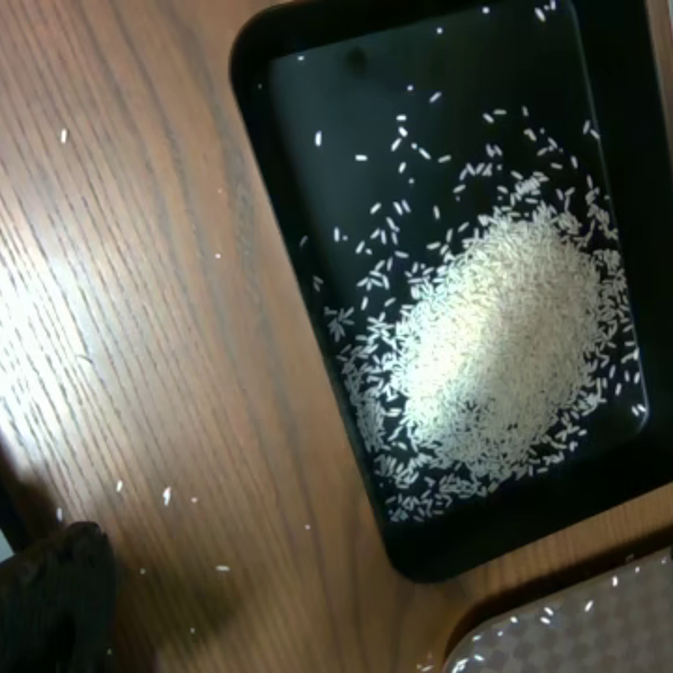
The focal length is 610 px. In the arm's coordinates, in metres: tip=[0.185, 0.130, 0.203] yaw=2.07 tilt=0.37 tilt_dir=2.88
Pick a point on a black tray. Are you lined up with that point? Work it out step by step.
Black tray: pixel (361, 49)
Spot straight below the gripper: (275, 323)
Gap right in the image ≈ 0.042 m
Gap up in the image ≈ 0.129 m
Image right, in the arm's axes = (cos(yaw), sin(yaw)) = (cos(2.07), sin(2.07)) = (-0.479, 0.878)
Image up, in the arm's axes = (-sin(yaw), cos(yaw)) = (-0.878, -0.479)
Move = gap right · image right + gap up · image up = 0.042 · (-0.479, 0.878) + 0.129 · (-0.878, -0.479) = (-0.133, -0.025) m
Goal = tip + move = (0.185, 0.130) + (-0.133, -0.025) = (0.052, 0.105) m
Distance to move = √((-0.133)² + (-0.025)²) = 0.135 m
Lined up (within 0.02 m)? 0.135 ≥ 0.02, so no
